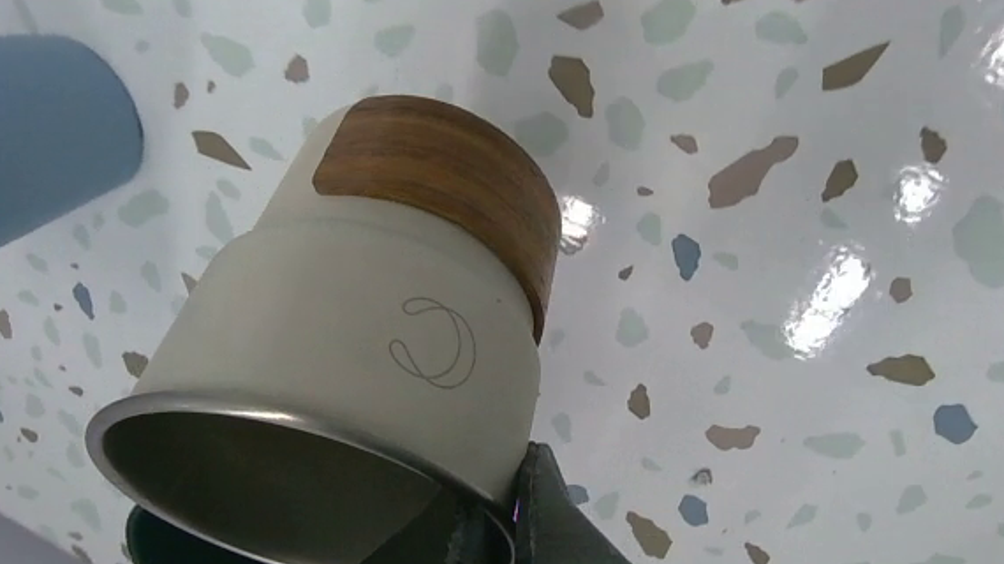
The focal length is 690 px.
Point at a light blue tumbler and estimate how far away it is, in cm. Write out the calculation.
Location: (57, 113)
Opposite edges: (59, 37), (59, 215)
Size in pixels = 215 - 37 = 178 px
True size ~ 6.7 cm
Distance = focal length * true size / size in pixels = 690 * 6.7 / 178 = 26.0 cm
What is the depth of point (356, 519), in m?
0.162
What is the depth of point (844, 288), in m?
0.215
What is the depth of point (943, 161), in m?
0.190
